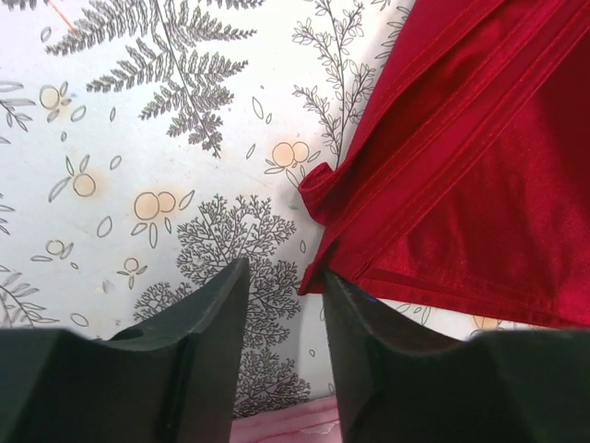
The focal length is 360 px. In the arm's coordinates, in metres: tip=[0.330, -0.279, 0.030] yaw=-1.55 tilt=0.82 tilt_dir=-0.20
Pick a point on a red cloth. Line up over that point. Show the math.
Red cloth: at (454, 207)
Where the gripper would land: (279, 263)
Error right in the picture ≈ 0.082 m
Error up in the picture ≈ 0.025 m
Picture right, in the arm's axes = (cos(yaw), sin(yaw)) = (cos(-1.55), sin(-1.55)) = (0.021, -1.000)
Picture up, in the arm's axes = (-sin(yaw), cos(yaw)) = (1.000, 0.021)
Move = error right · picture right + error up · picture up = 0.082 · (0.021, -1.000) + 0.025 · (1.000, 0.021) = (0.027, -0.081) m
New position = tip + move = (0.330, -0.279) + (0.027, -0.081) = (0.357, -0.360) m
Length of the move = √(0.027² + (-0.081)²) = 0.085 m
Lined up before moving (within 0.02 m)? 0.085 ≥ 0.02, so no
